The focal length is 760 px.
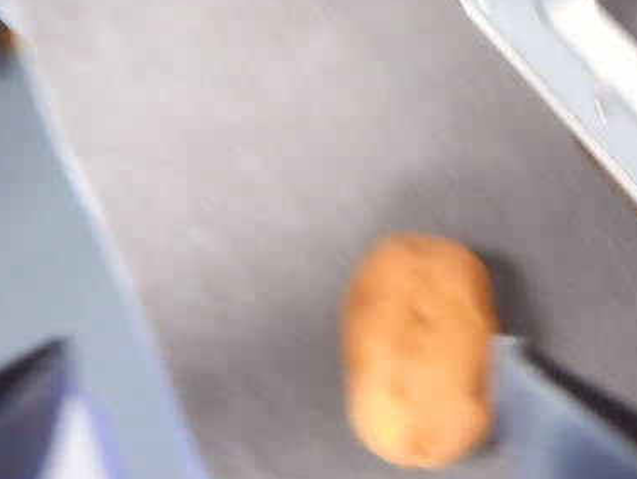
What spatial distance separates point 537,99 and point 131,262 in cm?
22.0

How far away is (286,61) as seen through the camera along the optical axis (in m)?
0.409

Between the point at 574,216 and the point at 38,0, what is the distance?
0.354m

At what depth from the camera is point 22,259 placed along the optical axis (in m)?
1.516

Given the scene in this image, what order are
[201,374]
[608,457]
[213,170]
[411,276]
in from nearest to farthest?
[608,457] < [411,276] < [201,374] < [213,170]

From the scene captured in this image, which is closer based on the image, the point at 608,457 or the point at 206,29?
the point at 608,457

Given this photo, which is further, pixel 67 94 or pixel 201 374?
pixel 67 94

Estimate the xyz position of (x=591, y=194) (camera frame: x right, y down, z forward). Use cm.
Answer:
(12.1, -2.0, 34.3)

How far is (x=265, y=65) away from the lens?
1.356ft

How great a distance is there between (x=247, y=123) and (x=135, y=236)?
0.085 metres

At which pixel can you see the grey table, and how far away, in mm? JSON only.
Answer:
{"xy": [248, 58], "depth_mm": 418}

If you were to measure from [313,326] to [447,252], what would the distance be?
0.278 ft

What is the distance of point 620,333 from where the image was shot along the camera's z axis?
32.3 centimetres

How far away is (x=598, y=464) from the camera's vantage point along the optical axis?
101mm

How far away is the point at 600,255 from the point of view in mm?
334

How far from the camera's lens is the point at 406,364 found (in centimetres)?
28.9

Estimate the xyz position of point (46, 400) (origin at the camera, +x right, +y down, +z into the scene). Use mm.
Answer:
(-39, 23, 111)

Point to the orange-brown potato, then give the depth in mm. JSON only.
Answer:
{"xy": [420, 349], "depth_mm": 289}

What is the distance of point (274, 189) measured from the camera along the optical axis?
0.388 m
